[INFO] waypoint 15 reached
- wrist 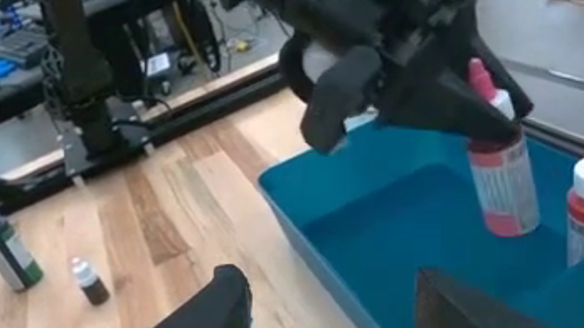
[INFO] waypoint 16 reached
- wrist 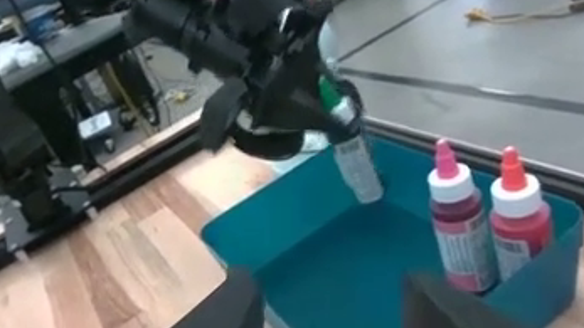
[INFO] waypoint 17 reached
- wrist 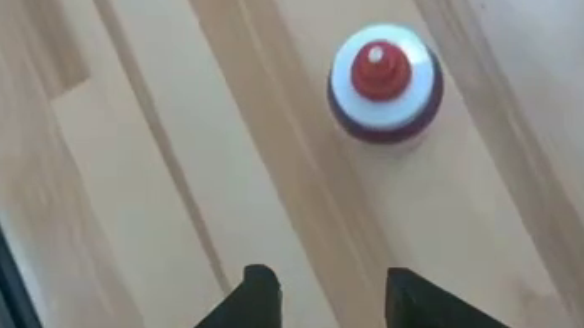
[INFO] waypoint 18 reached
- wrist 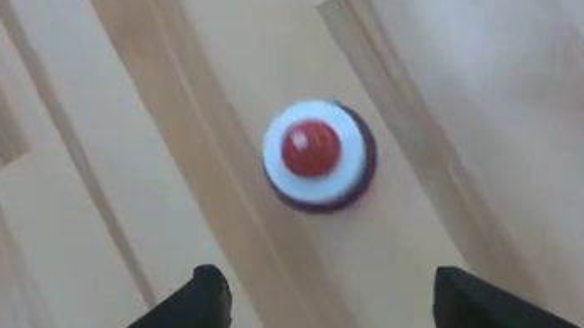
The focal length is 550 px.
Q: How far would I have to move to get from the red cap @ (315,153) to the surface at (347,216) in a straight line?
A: Around 102mm.
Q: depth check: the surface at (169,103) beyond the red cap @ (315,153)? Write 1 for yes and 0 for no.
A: 1
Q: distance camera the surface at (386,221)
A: I'd estimate 238mm.
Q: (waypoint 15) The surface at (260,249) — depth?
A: I'd estimate 509mm.
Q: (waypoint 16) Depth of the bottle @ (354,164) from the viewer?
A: The depth is 493mm.
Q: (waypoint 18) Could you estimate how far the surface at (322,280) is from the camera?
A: 239mm or so.
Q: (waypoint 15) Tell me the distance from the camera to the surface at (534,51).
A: Looks like 2942mm.
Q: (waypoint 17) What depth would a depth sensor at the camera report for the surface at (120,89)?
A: Its depth is about 268mm.
